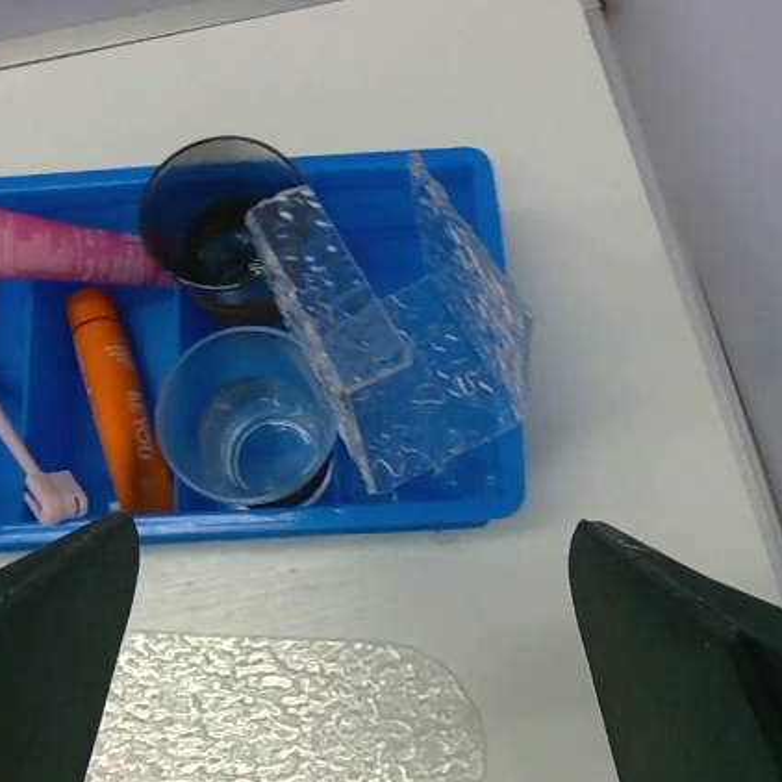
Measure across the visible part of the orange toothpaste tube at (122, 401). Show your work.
Real span ≈ 2.8 cm
Opposite edges: (93, 410), (141, 396)
Apparent span = √((141 - 93)² + (410 - 396)²) = 50 px
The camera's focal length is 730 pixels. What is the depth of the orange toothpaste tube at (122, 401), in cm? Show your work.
Distance from the camera = focal length · real span / apparent span = 730 · 2.8 / 50 = 40.9 cm
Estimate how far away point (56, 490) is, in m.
0.35
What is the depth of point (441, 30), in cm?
49.6
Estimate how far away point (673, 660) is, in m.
0.10
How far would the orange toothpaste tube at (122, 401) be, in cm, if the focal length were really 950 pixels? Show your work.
Distance from the camera = focal length · real span / apparent span = 950 · 2.8 / 50 = 53.2 cm
